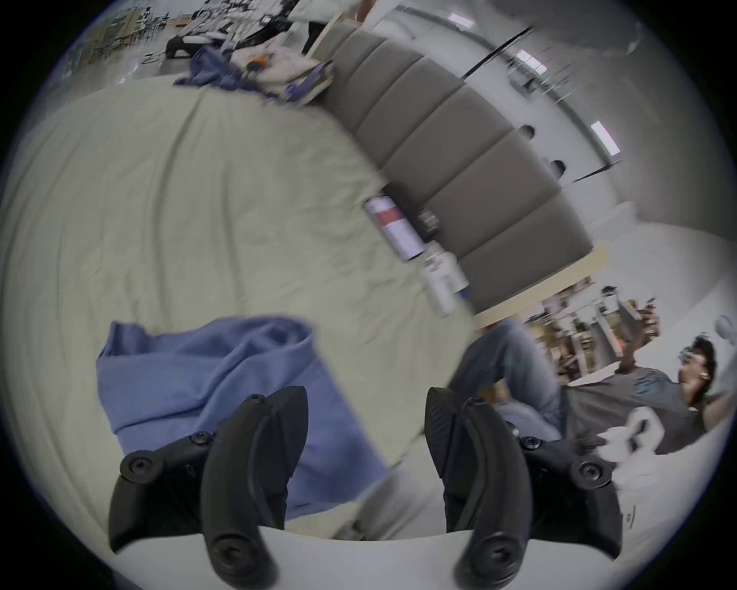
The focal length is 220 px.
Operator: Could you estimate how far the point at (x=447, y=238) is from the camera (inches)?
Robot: I'd estimate 19.8 inches.
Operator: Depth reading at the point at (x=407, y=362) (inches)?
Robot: 12.3 inches, roughly.
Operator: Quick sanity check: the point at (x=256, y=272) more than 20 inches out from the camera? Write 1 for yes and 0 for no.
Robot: 0
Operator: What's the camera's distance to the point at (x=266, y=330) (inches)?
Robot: 7.8 inches, roughly.
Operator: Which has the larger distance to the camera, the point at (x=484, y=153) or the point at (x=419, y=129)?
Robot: The point at (x=419, y=129) sits farther back.
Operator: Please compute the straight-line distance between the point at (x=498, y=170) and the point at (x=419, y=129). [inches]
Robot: I get 8.5 inches.
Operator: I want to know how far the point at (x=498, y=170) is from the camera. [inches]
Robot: 14.4 inches or so.
